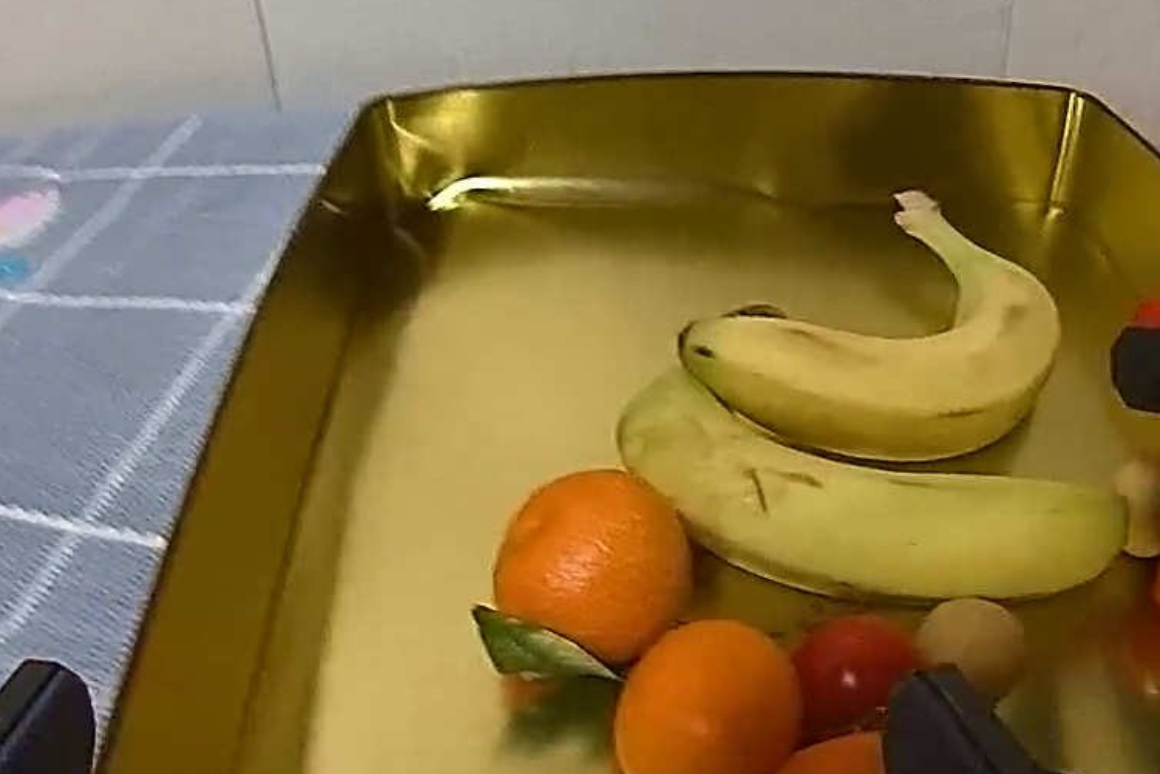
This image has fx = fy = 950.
Going by the photo, to move the orange at (590, 561) to where the gold tin at (317, 770) is, would you go right or left?
Answer:
Left
On the screen, to get to the gold tin at (317, 770), which vertical direction does the orange at (590, 561) need to take?
Answer:
Down
if the fingers only open to 54 millimeters, is the orange at (590, 561) too wide for them? (Y/N)
Answer:
N
